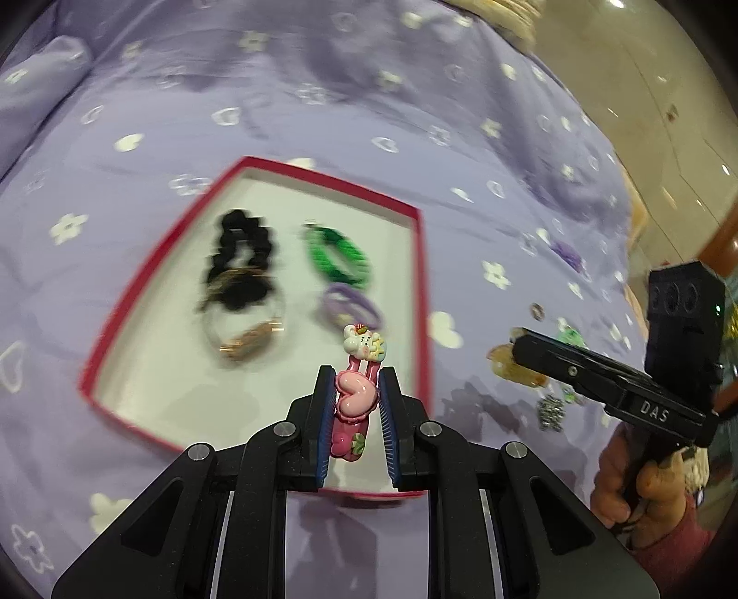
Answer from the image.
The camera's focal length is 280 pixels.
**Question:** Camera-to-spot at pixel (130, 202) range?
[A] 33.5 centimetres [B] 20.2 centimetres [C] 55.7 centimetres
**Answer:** [B]

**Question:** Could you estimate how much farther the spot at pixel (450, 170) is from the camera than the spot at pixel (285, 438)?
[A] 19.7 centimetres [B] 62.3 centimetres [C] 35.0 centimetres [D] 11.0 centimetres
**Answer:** [C]

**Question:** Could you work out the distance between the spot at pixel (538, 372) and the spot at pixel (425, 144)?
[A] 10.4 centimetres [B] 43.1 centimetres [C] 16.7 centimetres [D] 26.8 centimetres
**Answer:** [B]

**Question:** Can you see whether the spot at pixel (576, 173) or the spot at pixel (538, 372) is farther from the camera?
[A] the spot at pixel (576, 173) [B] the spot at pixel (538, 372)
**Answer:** [A]

